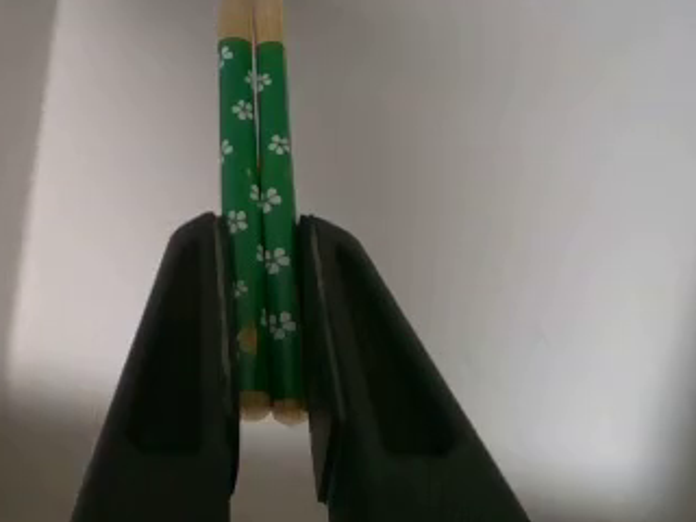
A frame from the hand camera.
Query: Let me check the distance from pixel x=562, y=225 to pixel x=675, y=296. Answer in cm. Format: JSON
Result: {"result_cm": 6.0}
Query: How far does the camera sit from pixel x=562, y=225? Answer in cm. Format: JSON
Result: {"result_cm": 34.4}
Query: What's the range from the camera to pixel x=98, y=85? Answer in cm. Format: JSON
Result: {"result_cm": 31.5}
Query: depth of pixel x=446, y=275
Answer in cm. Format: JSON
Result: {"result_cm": 34.4}
